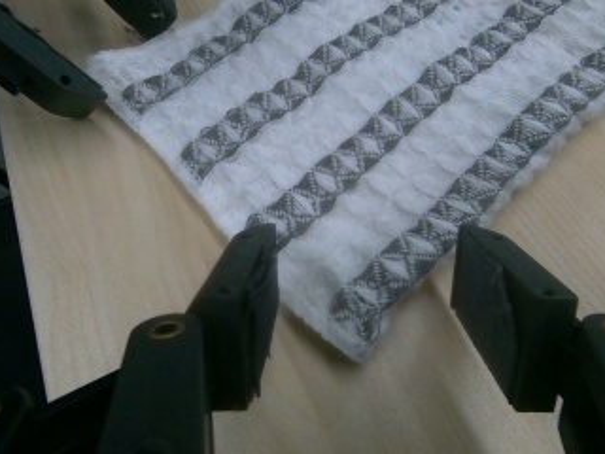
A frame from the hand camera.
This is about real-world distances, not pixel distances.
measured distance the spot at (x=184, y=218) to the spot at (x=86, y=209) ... 3.2 cm
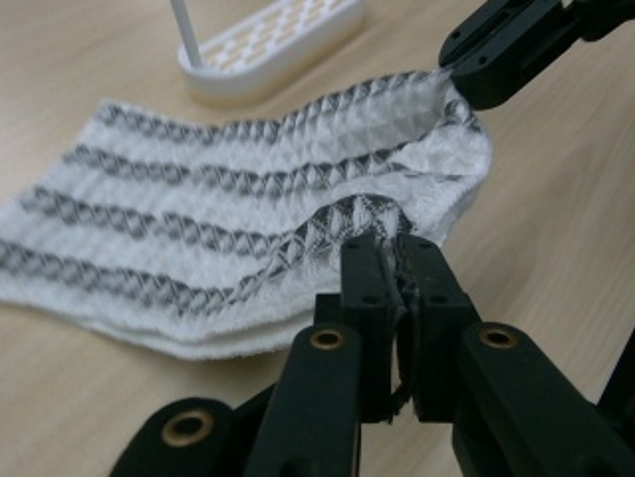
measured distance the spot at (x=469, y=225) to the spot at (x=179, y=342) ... 15.6 cm
